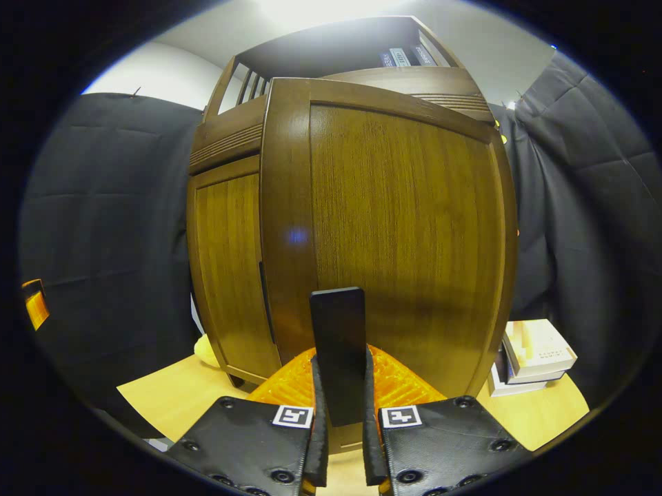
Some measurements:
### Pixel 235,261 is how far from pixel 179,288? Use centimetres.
roughly 89.1 cm

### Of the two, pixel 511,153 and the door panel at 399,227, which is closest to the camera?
the door panel at 399,227

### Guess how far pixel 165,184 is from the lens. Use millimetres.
Roughly 838 mm from the viewpoint.

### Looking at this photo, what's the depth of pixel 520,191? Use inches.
The camera is 29.3 in from pixel 520,191.

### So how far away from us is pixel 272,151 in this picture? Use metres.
Looks like 0.152 m.

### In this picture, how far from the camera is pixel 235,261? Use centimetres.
It's about 34.9 cm away.

